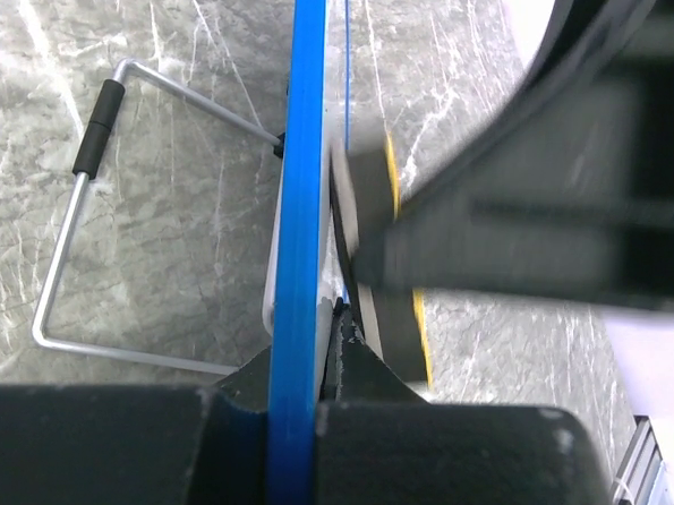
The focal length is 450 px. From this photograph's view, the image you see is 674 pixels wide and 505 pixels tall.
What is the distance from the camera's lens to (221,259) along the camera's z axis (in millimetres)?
253

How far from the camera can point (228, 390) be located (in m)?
0.08

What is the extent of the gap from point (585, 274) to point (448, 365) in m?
0.28

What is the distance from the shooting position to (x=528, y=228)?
111mm

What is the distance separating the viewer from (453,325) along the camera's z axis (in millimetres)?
388

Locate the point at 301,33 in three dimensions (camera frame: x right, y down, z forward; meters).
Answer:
(-0.006, -0.040, 0.082)

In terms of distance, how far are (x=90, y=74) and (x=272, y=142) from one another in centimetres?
11.0

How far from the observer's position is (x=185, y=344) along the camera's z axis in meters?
0.23

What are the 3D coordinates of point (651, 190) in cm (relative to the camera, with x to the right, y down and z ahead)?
(7.6, -1.5, 10.5)

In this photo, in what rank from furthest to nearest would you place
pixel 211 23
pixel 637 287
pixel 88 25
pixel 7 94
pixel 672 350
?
pixel 672 350, pixel 211 23, pixel 88 25, pixel 7 94, pixel 637 287

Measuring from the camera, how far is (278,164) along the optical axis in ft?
0.98

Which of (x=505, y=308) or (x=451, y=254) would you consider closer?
(x=451, y=254)

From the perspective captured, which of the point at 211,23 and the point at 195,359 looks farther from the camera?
the point at 211,23

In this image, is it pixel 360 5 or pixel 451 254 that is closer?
pixel 451 254

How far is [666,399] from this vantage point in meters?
0.66

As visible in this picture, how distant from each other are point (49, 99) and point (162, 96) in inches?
2.26

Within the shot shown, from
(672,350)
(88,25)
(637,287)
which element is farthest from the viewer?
(672,350)

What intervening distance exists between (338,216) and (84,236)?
148mm

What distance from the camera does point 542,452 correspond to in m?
0.03

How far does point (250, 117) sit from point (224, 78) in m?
0.03

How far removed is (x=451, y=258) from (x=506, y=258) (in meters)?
0.01

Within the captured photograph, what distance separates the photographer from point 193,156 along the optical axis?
0.843ft

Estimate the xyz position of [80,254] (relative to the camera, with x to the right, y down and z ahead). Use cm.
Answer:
(-11.9, 0.1, 20.6)
